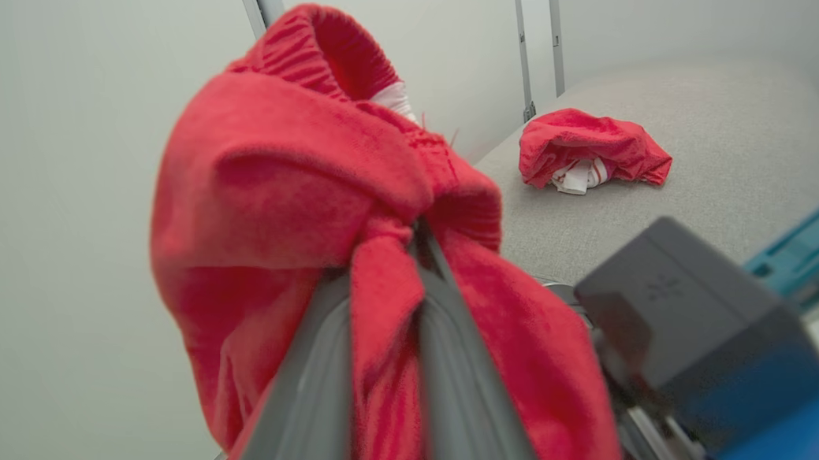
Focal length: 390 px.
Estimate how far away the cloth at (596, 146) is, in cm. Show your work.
Real span ≈ 18.0 cm
Edges: (520, 149), (658, 145)
Span in the image = √((658 − 520)² + (149 − 145)²) = 138 px
Distance from the camera = focal length × real span / span in the image = 390 × 18.0 / 138 = 50.9 cm
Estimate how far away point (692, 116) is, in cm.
65.3
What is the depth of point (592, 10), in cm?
115.8
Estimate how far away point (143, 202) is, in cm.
52.3
